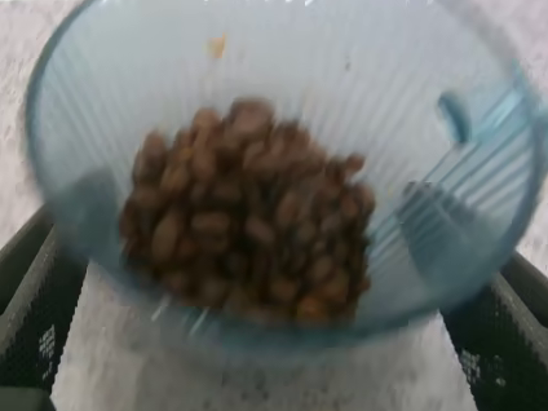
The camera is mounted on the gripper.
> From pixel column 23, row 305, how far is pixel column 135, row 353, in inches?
Around 3.2 in.
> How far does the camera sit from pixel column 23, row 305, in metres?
Somewhere near 0.073 m.
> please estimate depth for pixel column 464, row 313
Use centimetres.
It's about 10.1 cm away.
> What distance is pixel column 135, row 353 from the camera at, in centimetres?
The camera is 14.7 cm from pixel column 135, row 353.
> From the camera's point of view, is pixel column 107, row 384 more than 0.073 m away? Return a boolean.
True
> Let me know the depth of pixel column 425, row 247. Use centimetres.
Close to 11.5 cm.
